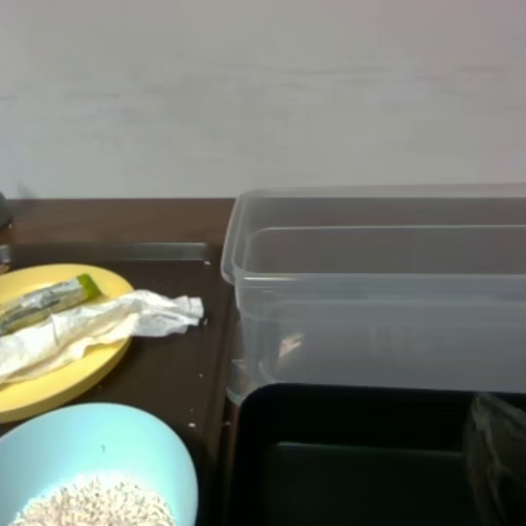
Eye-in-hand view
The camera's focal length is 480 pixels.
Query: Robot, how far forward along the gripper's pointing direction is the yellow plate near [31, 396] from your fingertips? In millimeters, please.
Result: Around 189 millimeters to go.
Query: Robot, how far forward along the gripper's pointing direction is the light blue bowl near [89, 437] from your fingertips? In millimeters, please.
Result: Around 132 millimeters to go.
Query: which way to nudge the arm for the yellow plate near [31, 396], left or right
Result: Left.
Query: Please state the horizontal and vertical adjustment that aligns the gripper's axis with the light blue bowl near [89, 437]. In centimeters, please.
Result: Move 7.7 centimeters to the left and 13.3 centimeters down.
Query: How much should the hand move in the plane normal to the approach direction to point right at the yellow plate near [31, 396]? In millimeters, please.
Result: In the tool frame, pointing the fingers straight at the yellow plate near [31, 396] calls for a shift of 136 millimeters to the left and 153 millimeters down.
